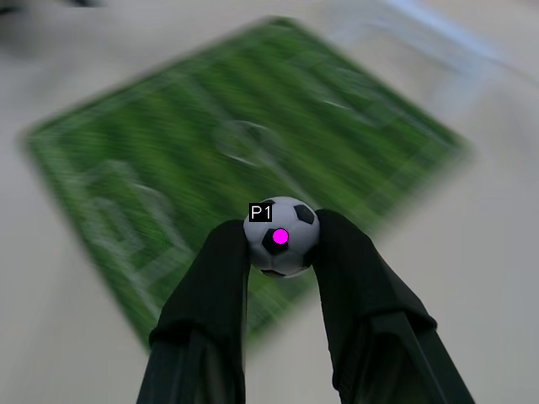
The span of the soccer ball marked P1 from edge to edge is 1.9 cm.
